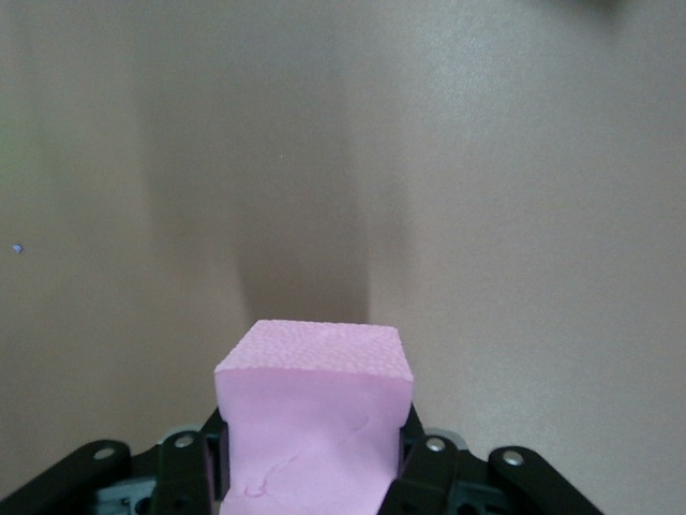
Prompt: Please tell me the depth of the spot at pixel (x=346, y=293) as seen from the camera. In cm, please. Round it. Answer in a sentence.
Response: Measured from the camera, the spot at pixel (x=346, y=293) is 23 centimetres away.

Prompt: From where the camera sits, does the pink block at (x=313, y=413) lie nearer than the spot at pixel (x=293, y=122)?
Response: Yes

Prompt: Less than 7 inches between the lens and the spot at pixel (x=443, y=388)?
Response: No

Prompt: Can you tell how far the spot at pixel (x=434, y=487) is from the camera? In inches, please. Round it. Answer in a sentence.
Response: Along the camera's viewing axis, the spot at pixel (x=434, y=487) is 4 inches out.

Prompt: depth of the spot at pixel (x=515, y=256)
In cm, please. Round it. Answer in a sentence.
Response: The camera is separated from the spot at pixel (x=515, y=256) by 22 centimetres.

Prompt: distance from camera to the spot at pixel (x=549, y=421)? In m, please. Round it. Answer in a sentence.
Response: Seen from the camera, the spot at pixel (x=549, y=421) lies at a depth of 0.22 metres.

